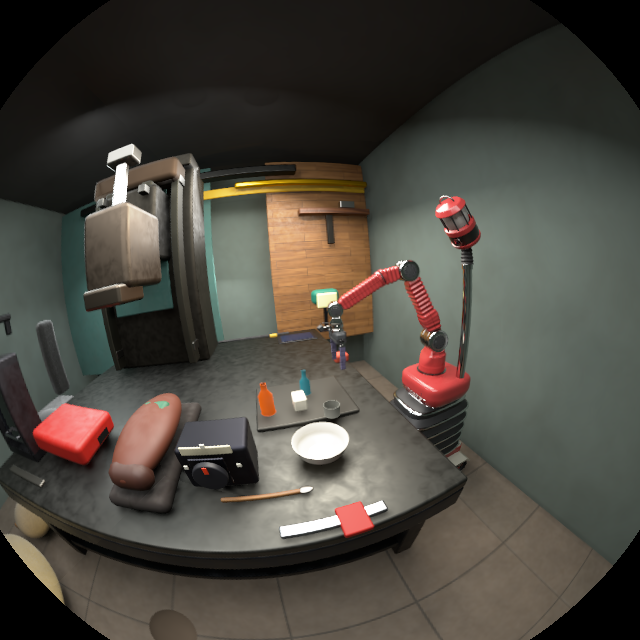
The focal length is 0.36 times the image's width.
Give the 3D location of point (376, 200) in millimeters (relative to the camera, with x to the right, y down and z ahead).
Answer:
(663, -1402, 2403)

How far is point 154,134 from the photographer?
1171 millimetres

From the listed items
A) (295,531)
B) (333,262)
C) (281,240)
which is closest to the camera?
(295,531)

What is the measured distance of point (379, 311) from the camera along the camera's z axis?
110.31 inches

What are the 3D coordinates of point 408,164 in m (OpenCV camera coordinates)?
(0.823, -1.446, 1.697)

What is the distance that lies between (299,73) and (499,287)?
194.5 centimetres

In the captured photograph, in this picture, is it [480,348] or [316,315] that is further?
[316,315]

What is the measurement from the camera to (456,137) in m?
1.083

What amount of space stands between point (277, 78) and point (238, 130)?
766 mm

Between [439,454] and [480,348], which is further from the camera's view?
[480,348]

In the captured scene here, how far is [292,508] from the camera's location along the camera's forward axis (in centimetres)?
50.7

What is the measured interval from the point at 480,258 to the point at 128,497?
2.103 m

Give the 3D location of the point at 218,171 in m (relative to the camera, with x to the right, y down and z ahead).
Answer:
(-1.116, -1.633, 2.000)

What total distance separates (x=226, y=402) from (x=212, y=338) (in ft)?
3.155

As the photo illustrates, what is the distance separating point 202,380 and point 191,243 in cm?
102.2

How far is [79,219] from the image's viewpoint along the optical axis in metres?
1.640

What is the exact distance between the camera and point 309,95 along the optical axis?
3.869 ft

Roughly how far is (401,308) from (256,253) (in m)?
1.878

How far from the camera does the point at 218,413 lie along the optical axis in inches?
39.67

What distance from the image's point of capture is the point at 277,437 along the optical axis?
2.762 ft

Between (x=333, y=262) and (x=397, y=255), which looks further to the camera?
(x=333, y=262)

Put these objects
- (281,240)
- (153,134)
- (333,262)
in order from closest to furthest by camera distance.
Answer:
(153,134) → (281,240) → (333,262)

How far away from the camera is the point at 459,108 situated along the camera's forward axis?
3.032 feet
